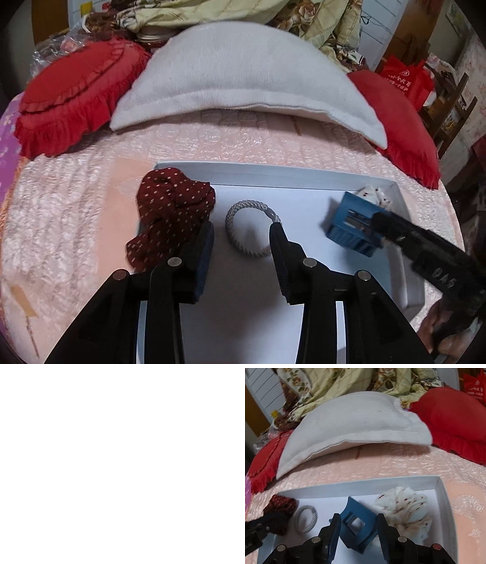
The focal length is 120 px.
(1) Identify whichever of the cream scrunchie @ (405, 511) and the box @ (355, 482) lies farther from the camera.
Solution: box
(2) How far does the spot at (389, 515) lie from the point of view of this shot, in centimeters?
Solution: 13.0
(3) What's the as-the-crow-flies distance from the spot at (341, 463) to the box @ (355, 482), in centimeters?
Solution: 10.5
(4) Say the depth of the spot at (319, 424). In centimeters, please.
Solution: 24.4
(5) quick q: the spot at (437, 538) under 30 cm from the cam?
Solution: yes
(6) Is the spot at (451, 497) less than 23 cm away from where the picture was taken?
Solution: yes
(7) If you measured from the camera, how much farther would the spot at (341, 463) be than the spot at (355, 490), in centimeters?
Solution: 8.2
